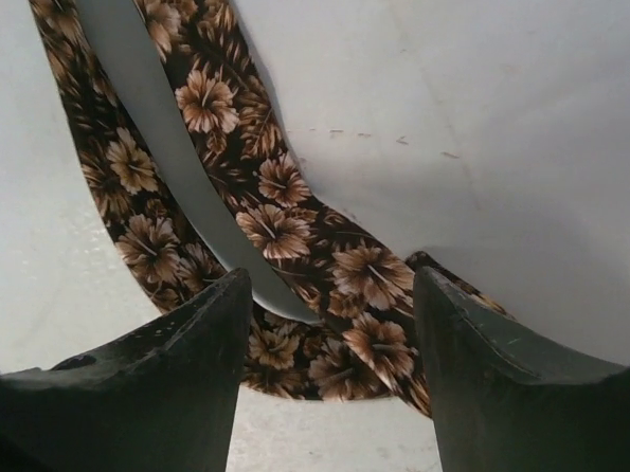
1. Q: lateral offset of the fabric seen at 342,360 from the end effector's fingertips. Report lengths in meters.
right 0.005
